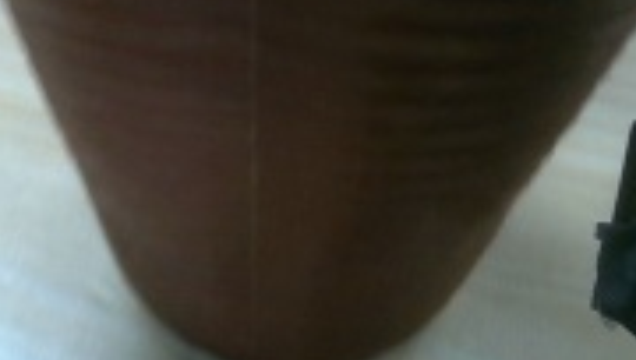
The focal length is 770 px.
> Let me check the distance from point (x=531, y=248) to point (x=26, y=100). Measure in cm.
11.0 cm.
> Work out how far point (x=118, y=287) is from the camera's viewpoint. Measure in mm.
141 mm.
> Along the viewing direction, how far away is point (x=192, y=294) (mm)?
117 mm.
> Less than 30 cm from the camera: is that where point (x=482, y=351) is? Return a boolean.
True
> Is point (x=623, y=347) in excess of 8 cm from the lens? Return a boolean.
True
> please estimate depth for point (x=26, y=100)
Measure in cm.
16.6 cm.
